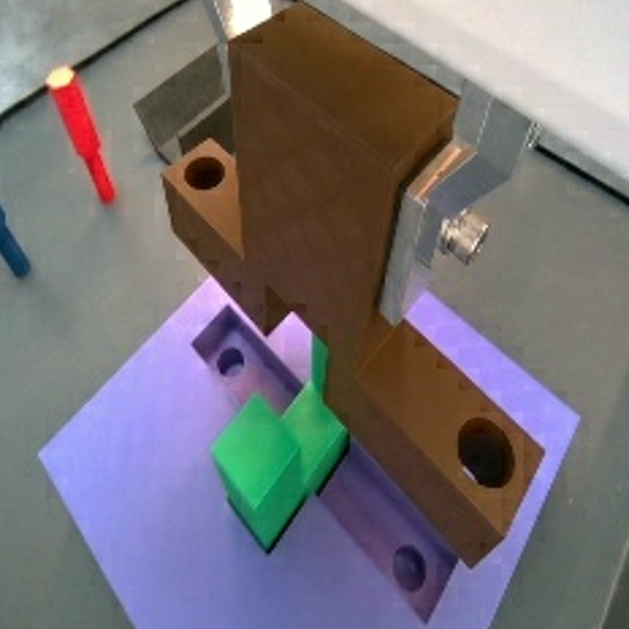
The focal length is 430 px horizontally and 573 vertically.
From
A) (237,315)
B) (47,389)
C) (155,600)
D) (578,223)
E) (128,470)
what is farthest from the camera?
(578,223)

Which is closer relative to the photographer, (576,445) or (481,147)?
(481,147)

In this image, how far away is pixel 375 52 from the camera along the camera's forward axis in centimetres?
12.8

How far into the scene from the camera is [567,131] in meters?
0.063

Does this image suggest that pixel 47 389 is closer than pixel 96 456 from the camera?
No

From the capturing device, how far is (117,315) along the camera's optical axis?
1.158 ft

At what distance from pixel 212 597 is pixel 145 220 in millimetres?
279

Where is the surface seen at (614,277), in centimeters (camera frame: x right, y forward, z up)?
(25.7, 37.0, 2.4)

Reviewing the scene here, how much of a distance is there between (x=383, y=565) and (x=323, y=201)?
0.179m

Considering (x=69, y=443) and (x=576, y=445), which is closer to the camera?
(x=69, y=443)

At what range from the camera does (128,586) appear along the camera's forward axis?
216 millimetres

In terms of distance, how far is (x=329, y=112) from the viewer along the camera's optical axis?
112mm

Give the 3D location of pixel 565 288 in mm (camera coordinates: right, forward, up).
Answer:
(212, 365, 16)

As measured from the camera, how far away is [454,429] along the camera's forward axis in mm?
154

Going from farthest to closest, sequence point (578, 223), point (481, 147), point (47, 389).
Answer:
1. point (578, 223)
2. point (47, 389)
3. point (481, 147)

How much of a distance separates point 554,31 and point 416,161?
0.168ft

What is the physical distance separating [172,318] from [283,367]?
81 millimetres

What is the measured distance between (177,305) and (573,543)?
316mm

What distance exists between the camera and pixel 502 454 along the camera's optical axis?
6.21 inches

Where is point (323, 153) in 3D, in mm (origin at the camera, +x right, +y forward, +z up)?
(3, 118, 34)

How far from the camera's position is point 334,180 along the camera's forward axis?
0.119 metres

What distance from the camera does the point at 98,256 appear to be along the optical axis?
0.381m

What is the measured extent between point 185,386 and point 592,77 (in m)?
0.246
